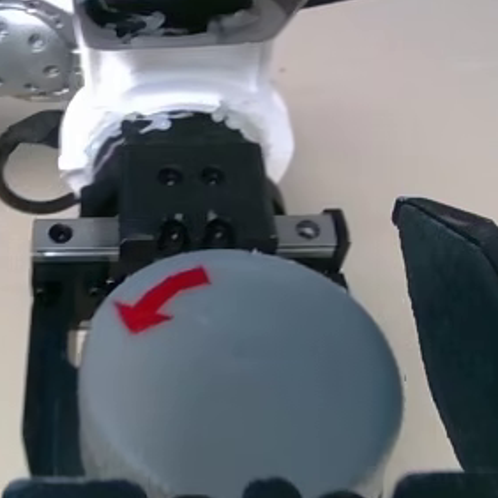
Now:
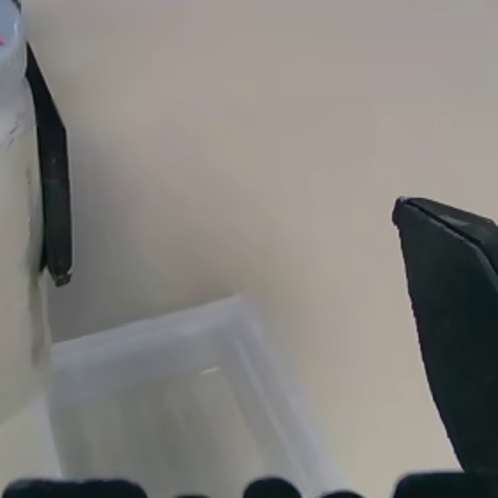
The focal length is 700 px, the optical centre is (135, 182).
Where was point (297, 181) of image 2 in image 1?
out of view
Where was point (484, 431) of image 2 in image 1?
on the gripper
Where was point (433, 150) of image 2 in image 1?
out of view
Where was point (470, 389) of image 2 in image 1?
on the gripper
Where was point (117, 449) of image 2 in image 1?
out of view
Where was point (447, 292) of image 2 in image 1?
on the gripper
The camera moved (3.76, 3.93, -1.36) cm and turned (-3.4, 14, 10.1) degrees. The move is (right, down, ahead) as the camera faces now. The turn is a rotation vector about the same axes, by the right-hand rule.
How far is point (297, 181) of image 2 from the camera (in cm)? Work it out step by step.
Match in image 1: out of view, so can't triangulate
Estimated depth ≈ 39.0 cm
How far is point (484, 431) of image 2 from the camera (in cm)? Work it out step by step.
Match in image 1: it moves with the camera, so can't triangulate
Estimated depth ≈ 9.1 cm
